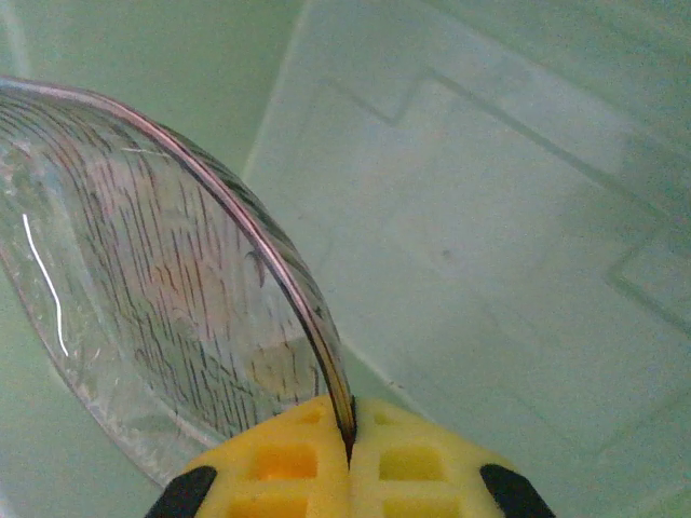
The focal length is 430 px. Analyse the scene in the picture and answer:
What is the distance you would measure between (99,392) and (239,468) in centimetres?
13.7

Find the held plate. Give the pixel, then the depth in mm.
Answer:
(163, 270), 134 mm

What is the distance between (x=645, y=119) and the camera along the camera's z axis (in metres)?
0.170

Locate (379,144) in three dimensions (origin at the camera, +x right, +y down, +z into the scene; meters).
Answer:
(0.022, -0.066, 0.240)

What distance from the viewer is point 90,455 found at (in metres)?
0.188

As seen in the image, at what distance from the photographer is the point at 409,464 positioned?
0.235 feet

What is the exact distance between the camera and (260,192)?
302 millimetres

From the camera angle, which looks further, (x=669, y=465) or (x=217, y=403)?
(x=669, y=465)

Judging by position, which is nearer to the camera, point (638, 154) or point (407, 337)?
point (638, 154)

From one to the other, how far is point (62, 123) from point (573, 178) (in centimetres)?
19.6

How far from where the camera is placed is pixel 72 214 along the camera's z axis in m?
0.138

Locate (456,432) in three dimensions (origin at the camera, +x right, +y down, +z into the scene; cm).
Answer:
(7.1, 10.6, 25.9)

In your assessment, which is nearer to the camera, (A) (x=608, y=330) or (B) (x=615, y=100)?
(B) (x=615, y=100)

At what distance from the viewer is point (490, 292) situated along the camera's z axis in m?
0.225

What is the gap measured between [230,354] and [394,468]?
0.080m

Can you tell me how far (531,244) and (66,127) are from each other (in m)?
0.194

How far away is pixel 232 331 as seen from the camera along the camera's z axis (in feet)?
0.430

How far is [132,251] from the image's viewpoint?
137mm
